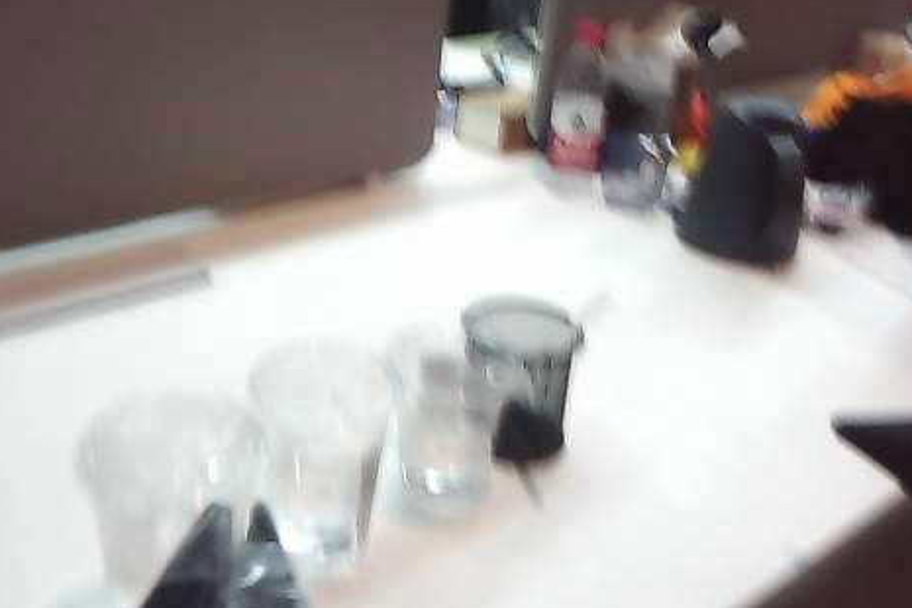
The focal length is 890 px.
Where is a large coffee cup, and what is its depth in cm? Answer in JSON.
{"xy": [163, 485], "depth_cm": 41.8}
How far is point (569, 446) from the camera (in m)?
0.692
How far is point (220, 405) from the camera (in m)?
0.467
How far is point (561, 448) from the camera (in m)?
0.687
